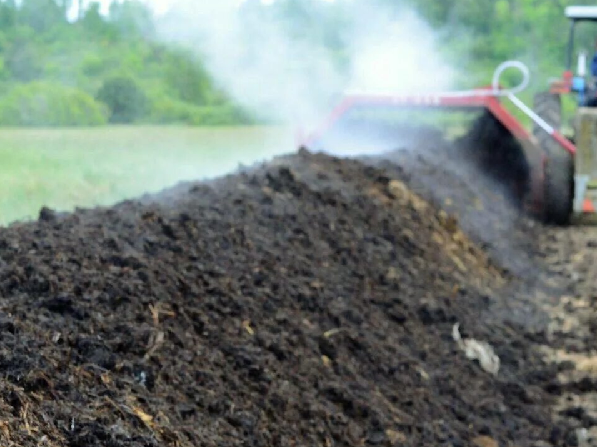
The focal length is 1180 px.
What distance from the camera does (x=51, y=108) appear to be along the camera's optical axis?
32833mm

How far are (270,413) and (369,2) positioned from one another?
21578 mm

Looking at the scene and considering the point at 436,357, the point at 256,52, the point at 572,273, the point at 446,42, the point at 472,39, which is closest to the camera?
the point at 436,357

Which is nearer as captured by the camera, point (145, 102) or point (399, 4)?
point (399, 4)

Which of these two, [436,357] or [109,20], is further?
[109,20]

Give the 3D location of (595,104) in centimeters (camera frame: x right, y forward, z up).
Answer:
(372, 1516, 149)

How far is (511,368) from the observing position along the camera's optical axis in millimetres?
7709

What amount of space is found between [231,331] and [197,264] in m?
0.64

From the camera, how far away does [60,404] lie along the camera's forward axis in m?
3.78

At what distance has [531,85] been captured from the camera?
112 ft

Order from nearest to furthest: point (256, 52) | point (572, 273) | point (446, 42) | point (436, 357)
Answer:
point (436, 357) → point (572, 273) → point (256, 52) → point (446, 42)

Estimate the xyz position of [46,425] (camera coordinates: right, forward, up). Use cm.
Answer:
(-78, 360, -63)

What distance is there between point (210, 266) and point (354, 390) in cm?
97

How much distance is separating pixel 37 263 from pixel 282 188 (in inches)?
160

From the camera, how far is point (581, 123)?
1378cm

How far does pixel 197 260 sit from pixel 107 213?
707 mm

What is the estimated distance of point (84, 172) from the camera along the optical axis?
18.1 meters

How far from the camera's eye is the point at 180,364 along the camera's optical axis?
4.64 m

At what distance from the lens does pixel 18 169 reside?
765 inches

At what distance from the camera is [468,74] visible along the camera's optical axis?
83.7 feet

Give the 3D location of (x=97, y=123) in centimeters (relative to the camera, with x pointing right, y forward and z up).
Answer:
(-567, 3314, 283)

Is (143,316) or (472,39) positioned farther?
(472,39)

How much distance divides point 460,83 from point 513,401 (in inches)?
679
